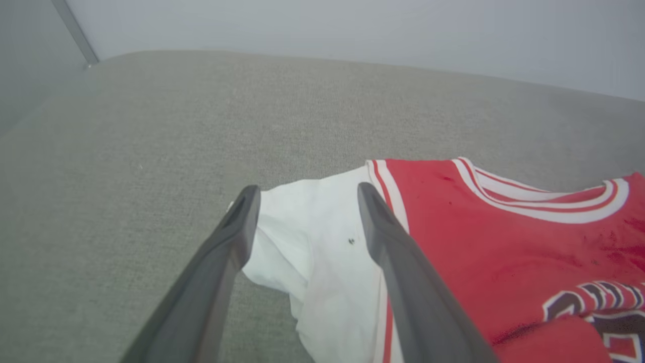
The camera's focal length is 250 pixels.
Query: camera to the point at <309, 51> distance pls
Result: The depth is 53.1 centimeters.
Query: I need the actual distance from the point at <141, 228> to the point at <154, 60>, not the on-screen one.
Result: Straight line: 28.7 centimeters.
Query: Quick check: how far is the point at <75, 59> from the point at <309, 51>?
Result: Estimated: 51.3 centimeters.
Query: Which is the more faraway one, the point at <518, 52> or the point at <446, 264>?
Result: The point at <518, 52>, it's more distant.
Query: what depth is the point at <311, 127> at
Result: I'd estimate 25.7 centimeters.
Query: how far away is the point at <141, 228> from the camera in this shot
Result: The point at <141, 228> sits about 17.9 centimeters away.
